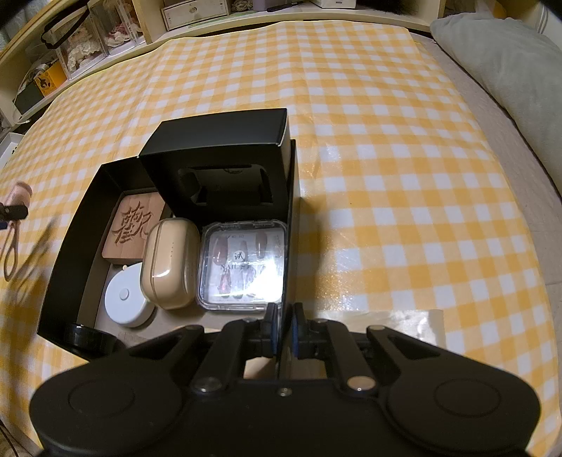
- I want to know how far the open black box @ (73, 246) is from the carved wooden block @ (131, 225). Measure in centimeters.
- Approx. 6.4 centimeters.
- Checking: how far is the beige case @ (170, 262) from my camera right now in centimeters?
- Approx. 17.5 centimeters.
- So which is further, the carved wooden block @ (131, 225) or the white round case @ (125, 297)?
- The carved wooden block.
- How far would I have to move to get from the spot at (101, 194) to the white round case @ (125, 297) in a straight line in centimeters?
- Approx. 10.7 centimeters.
